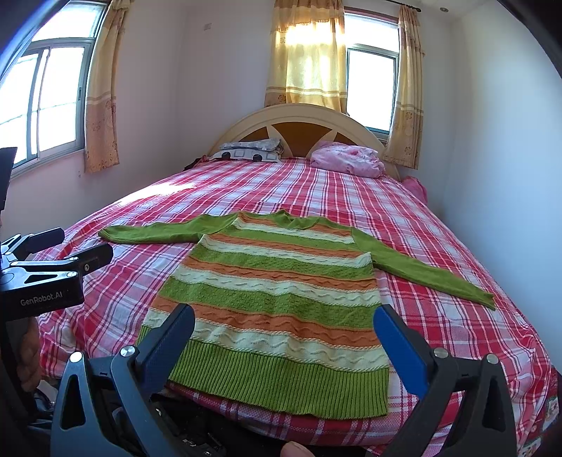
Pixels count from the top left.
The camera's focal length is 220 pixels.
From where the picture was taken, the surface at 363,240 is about twenty-two inches away.
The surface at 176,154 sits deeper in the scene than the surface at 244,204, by fifty-three inches.
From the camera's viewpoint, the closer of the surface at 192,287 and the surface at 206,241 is the surface at 192,287.
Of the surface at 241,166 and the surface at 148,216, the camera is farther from the surface at 241,166.
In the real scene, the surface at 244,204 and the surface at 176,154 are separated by seventy-six inches, point to point.
